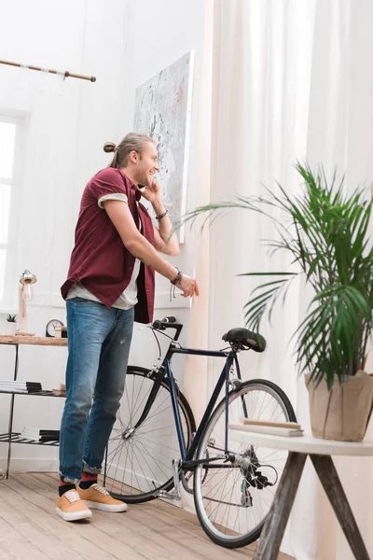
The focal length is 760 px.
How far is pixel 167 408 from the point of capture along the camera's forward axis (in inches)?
141

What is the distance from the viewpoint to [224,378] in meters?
2.87

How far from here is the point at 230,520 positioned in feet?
9.53

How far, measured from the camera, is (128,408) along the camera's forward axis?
390 cm

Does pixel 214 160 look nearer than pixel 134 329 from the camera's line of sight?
Yes

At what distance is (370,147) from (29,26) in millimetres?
2884

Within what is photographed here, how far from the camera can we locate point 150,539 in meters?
2.76

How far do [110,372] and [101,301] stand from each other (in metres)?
0.36

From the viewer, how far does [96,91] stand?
4.54 meters

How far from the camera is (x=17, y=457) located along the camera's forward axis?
4199mm

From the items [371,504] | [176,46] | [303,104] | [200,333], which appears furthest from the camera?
[176,46]

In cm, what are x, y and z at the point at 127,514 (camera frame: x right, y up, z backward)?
(-25, -99, -319)

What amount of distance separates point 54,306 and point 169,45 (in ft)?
5.14

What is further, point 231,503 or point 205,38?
point 205,38

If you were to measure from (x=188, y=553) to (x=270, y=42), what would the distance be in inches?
72.5

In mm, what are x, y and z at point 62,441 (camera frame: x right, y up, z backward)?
(-497, -642, -3029)

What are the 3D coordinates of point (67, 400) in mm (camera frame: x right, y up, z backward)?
(-476, -484, -3039)

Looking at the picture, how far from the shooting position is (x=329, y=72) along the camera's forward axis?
2.39 m

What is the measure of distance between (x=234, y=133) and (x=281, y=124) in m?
0.32

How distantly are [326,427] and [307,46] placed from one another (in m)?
1.49

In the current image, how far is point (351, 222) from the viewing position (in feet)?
5.45

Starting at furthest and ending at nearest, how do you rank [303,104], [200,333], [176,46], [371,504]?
[176,46] → [200,333] → [303,104] → [371,504]
